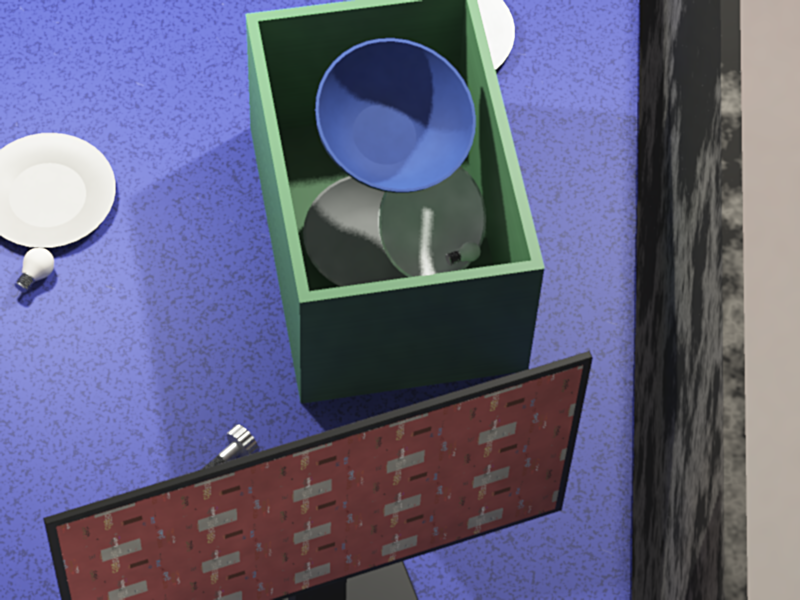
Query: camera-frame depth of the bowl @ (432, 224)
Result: 9.0 feet
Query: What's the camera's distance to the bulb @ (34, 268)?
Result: 8.9 feet
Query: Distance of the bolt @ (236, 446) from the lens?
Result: 8.6 feet
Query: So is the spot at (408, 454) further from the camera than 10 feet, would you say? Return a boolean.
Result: False
